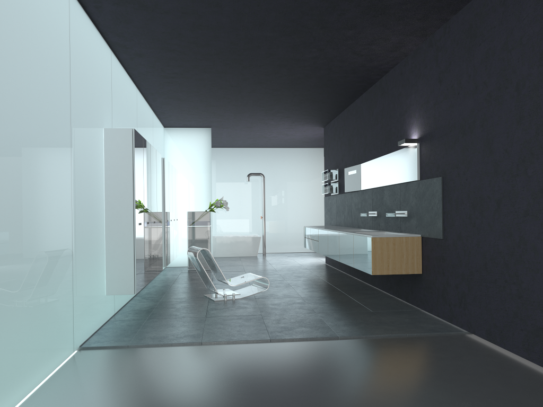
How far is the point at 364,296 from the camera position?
7.90 m

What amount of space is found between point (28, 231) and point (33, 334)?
2.79 feet

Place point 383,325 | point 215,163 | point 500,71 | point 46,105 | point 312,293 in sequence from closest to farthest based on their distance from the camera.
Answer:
point 46,105 < point 500,71 < point 383,325 < point 312,293 < point 215,163

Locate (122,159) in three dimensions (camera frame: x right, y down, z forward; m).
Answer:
(-1.98, -0.72, 6.25)

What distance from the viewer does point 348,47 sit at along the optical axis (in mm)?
6750

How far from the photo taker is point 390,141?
792cm

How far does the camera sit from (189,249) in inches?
314

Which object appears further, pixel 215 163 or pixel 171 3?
pixel 215 163

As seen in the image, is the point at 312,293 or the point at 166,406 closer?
the point at 166,406

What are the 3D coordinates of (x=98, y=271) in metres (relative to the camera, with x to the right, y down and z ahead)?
(-2.17, 0.73, 5.90)

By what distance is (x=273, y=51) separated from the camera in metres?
6.89

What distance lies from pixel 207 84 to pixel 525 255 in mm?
6129

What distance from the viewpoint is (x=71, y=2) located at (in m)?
4.96

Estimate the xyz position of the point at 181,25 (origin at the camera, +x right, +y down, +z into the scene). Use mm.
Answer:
(-1125, -2361, 5883)

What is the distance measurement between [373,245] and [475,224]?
162 cm

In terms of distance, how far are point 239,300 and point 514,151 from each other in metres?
4.68

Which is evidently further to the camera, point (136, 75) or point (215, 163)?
point (215, 163)

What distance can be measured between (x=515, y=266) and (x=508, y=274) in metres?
0.14

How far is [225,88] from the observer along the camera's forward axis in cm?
888

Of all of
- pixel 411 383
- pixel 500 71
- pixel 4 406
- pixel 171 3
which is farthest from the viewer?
pixel 171 3

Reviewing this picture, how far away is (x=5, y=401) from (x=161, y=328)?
2.54 meters

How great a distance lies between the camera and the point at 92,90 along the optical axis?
5.69 meters

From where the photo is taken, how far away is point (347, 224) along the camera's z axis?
10.7 metres
